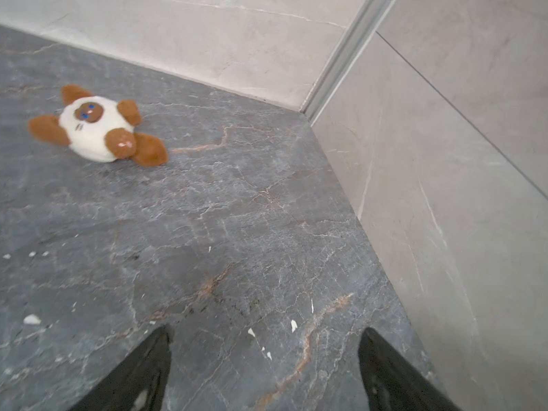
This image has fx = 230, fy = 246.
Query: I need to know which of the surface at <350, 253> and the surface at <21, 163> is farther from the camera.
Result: The surface at <350, 253> lies farther out.
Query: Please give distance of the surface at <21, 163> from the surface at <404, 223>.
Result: They're about 0.489 meters apart.
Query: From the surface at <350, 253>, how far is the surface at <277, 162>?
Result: I'd say 0.170 meters.
